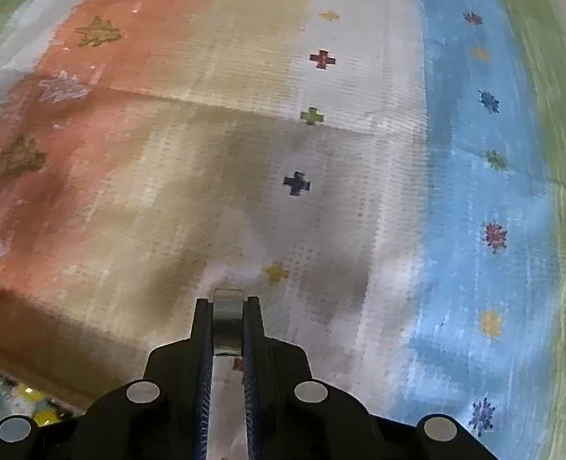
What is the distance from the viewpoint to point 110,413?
6.8 cm

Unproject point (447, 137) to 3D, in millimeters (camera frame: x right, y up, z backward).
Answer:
(121, 65, -279)

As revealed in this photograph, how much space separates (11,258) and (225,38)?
0.755ft

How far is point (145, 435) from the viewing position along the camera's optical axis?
0.07 metres

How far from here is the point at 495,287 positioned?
239mm

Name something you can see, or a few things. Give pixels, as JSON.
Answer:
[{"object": "plain metal ring", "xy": [228, 321]}]

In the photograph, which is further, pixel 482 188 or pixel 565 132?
pixel 565 132

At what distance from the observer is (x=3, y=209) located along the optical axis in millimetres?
227

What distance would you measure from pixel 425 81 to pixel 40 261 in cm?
30.5

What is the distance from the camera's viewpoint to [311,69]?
11.67 inches

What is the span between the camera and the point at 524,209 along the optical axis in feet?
0.86

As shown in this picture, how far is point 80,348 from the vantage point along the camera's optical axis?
20.3 centimetres

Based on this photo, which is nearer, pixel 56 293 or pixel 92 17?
pixel 56 293

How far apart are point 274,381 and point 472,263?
0.659 ft

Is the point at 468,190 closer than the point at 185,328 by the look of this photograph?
No

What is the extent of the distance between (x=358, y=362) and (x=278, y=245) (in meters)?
0.08

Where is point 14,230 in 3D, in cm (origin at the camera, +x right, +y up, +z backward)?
(-17.0, -0.2, -22.4)

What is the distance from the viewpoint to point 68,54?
28.7 centimetres
